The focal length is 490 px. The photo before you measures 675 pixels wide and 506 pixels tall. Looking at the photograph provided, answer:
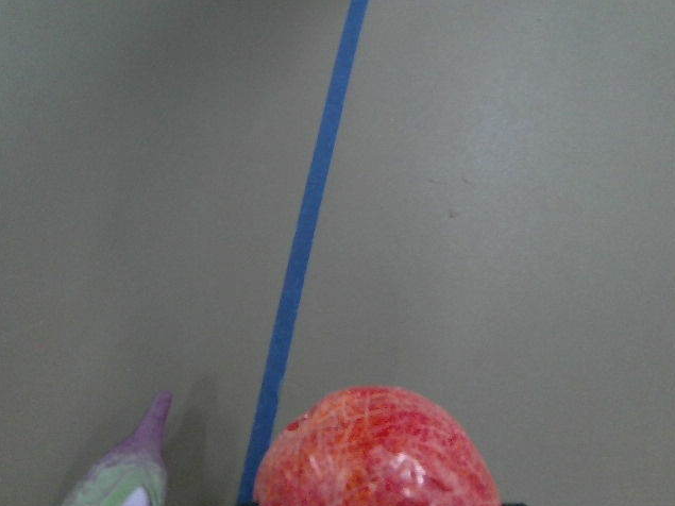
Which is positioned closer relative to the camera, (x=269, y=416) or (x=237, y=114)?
(x=269, y=416)

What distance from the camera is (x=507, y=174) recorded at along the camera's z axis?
0.285 metres

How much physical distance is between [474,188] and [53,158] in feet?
0.790

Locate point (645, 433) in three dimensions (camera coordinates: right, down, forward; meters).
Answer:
(0.154, 0.090, 0.244)

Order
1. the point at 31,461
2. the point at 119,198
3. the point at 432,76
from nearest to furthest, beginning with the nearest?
the point at 31,461, the point at 119,198, the point at 432,76

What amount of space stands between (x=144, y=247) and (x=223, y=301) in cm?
5.3

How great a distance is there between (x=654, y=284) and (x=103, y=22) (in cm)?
35.9

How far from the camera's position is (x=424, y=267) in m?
0.266

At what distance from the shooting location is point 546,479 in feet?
0.776

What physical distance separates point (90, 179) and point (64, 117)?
4.5cm

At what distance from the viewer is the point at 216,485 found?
0.768ft

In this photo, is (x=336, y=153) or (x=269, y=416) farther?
(x=336, y=153)

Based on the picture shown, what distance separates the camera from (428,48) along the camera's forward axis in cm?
30.8

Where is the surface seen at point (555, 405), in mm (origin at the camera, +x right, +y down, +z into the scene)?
(110, 77, 247)

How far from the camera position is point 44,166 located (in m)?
0.277

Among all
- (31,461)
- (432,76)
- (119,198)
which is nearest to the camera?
(31,461)

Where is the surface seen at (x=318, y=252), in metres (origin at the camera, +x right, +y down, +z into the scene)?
(-0.010, 0.000, 0.267)

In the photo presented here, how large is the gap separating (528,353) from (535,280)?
4.0cm

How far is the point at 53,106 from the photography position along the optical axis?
0.948 ft

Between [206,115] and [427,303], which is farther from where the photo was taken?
[206,115]

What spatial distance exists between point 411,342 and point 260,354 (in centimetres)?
7.8

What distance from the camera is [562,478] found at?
0.237 meters

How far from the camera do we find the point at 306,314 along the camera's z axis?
25.8cm
